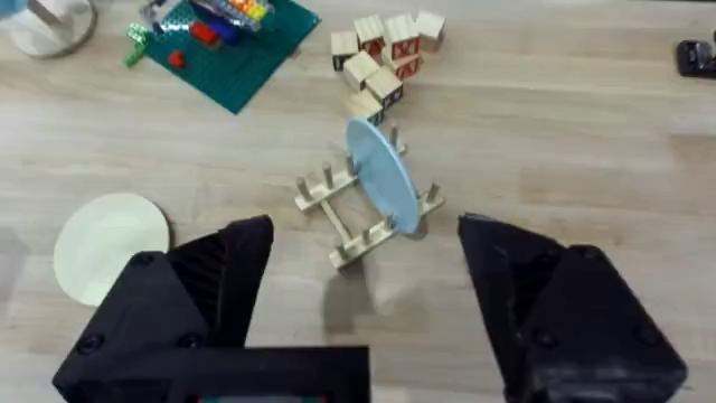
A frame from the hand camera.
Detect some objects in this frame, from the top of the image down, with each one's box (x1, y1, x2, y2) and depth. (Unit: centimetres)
1. green building baseplate: [145, 0, 320, 113], 47.3 cm
2. white round stand: [10, 0, 97, 58], 49.4 cm
3. wooden block: [415, 10, 446, 51], 45.3 cm
4. wooden block: [384, 15, 420, 59], 41.5 cm
5. wooden block: [354, 16, 385, 57], 45.3 cm
6. red toy brick: [189, 20, 219, 46], 46.6 cm
7. wooden block: [331, 31, 358, 72], 44.9 cm
8. black plastic object: [676, 40, 716, 78], 45.1 cm
9. wooden block: [381, 47, 423, 81], 44.8 cm
10. wooden block: [343, 50, 380, 92], 43.9 cm
11. red toy brick: [168, 50, 186, 68], 46.7 cm
12. wooden block: [366, 66, 403, 110], 43.0 cm
13. wooden block: [346, 90, 384, 125], 42.5 cm
14. light blue plate: [347, 118, 420, 234], 35.9 cm
15. cream plate: [54, 194, 169, 307], 41.8 cm

